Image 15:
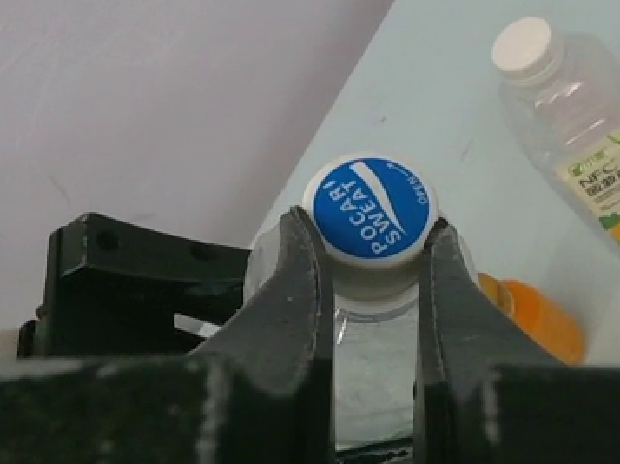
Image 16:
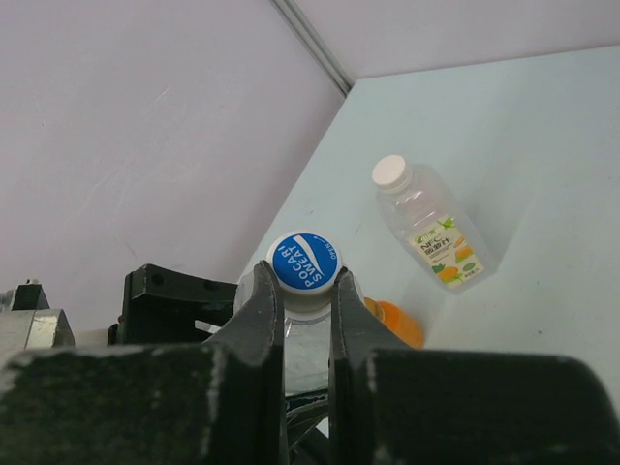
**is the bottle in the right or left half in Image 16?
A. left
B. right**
B.

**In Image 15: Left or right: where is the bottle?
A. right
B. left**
A.

